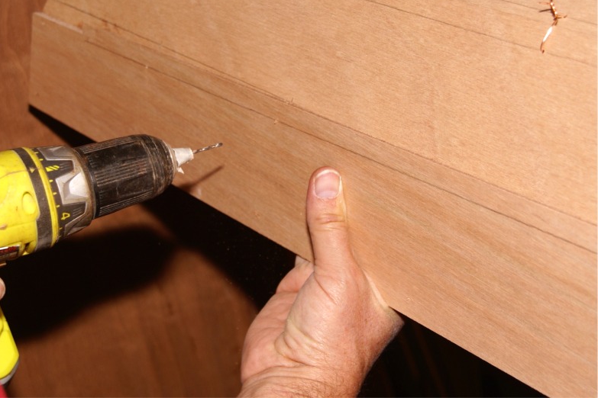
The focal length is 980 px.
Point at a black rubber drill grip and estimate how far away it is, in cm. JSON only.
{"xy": [127, 171], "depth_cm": 59.7}
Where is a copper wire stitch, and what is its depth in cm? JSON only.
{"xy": [550, 9], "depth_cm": 53.8}
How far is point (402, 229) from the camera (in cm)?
58.7
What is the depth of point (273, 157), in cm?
63.6
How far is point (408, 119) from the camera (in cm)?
57.2
